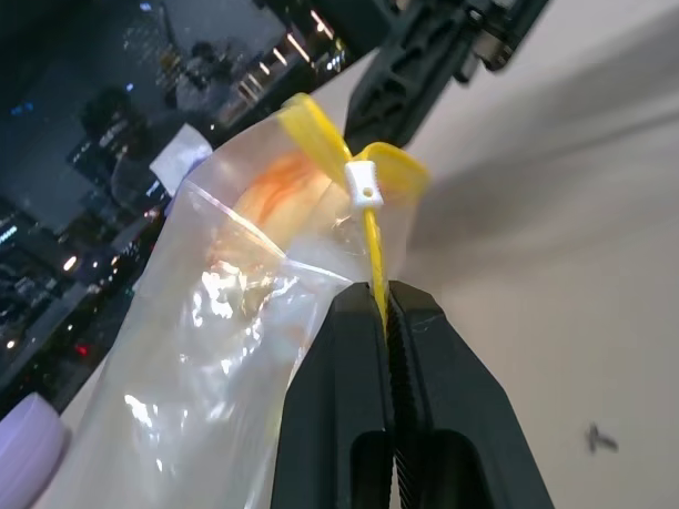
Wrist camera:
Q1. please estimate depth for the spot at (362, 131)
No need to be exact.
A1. 0.15 m

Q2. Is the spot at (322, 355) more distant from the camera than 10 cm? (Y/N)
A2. N

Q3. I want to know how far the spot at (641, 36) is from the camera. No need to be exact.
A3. 0.23 m

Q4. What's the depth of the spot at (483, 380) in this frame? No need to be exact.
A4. 0.07 m

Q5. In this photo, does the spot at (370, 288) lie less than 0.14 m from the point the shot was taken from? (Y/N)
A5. Y

